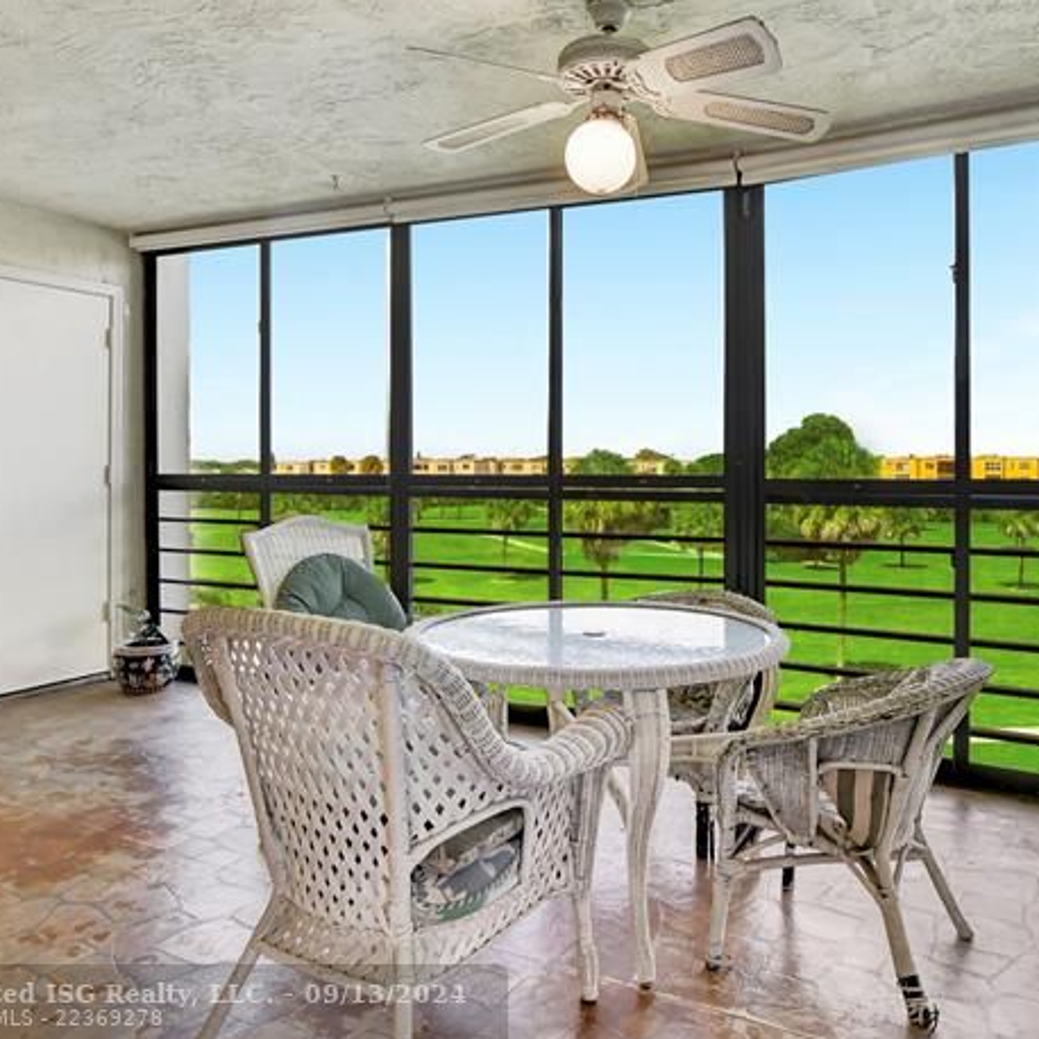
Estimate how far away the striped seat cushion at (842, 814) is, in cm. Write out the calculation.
Edges: (737, 808), (888, 807)
True size ~ 32.3 cm
Size in pixels = sqrt((888 - 737)**2 + (808 - 807)**2) = 151 px
Focal length ~ 920 px
Depth = focal length * true size / size in pixels = 920 * 32.3 / 151 = 196.8 cm
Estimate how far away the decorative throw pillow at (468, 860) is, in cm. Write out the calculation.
Edges: (411, 902), (524, 840)
True size ~ 23.8 cm
Size in pixels = sqrt((524 - 411)**2 + (902 - 840)**2) = 129 px
Depth = focal length * true size / size in pixels = 920 * 23.8 / 129 = 169.7 cm
